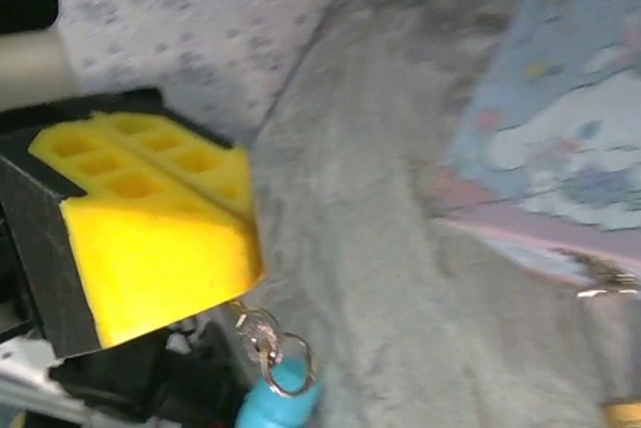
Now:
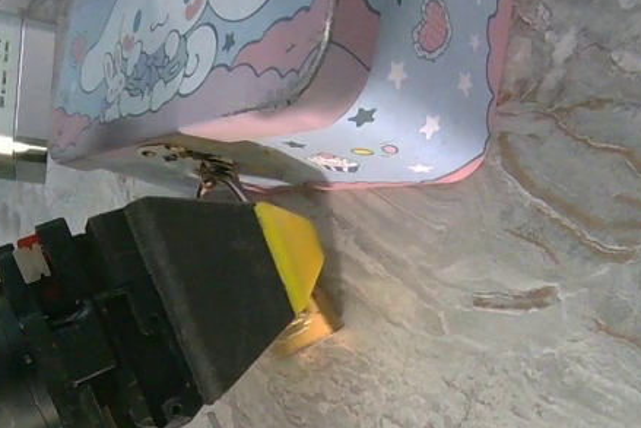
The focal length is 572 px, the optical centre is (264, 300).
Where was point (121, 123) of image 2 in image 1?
[547, 220]
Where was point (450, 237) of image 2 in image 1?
out of view
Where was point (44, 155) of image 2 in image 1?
moved
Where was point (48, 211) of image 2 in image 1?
[322, 212]
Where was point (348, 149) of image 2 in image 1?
out of view
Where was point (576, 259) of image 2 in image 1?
out of view
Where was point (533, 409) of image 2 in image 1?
out of view
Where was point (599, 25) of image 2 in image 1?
out of view
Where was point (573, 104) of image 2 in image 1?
out of view
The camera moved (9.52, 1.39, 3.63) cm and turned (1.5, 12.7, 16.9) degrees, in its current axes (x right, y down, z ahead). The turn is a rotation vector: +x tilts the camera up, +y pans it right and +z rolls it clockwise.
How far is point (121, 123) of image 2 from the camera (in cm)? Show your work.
In image 1: (547, 220)
Lens distortion: small
Without the rotation = (547, 220) rotated by (-1.5, -12.7, -16.9) degrees = (374, 185)
Parallax in x = 374 - 121 = 253 px
Pixels from centre = 374 - 264 = 110 px
Depth = (focal length × move right - pixels from centre × move ahead) / parallax = (572 × 9.52 - 110 × 3.63) / 253 = (5445.44 - 399.3) / 253 = 5046.14 / 253 = 19.9 cm
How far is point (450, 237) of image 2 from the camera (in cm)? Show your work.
In image 1: out of view, so can't triangulate
Depth by eye ≈ 17.7 cm
